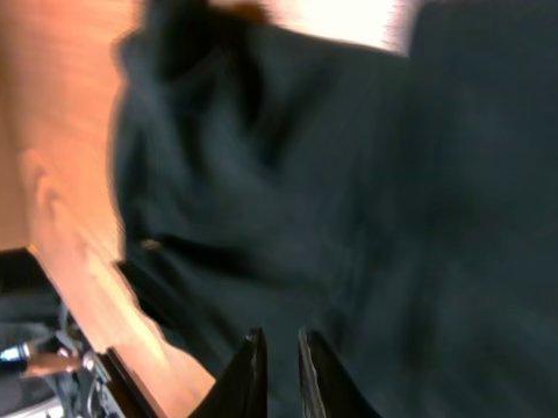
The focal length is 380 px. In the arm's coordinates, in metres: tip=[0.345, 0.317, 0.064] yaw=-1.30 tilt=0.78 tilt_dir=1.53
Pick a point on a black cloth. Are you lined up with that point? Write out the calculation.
Black cloth: pixel (395, 202)
Going straight down, the gripper lands at: (418, 269)
Offset right in the image ≈ -0.010 m
Offset up in the image ≈ 0.026 m
Image right, in the arm's axes = (cos(yaw), sin(yaw)) = (cos(-1.30), sin(-1.30)) = (0.267, -0.964)
Image up, in the arm's axes = (-sin(yaw), cos(yaw)) = (0.964, 0.267)
Move = offset right × image right + offset up × image up = -0.010 × (0.267, -0.964) + 0.026 × (0.964, 0.267) = (0.022, 0.017) m
New position = tip + move = (0.345, 0.317) + (0.022, 0.017) = (0.367, 0.334) m
Length of the move = √(0.022² + 0.017²) = 0.028 m
Lined up (within 0.02 m)? 0.028 ≥ 0.02, so no
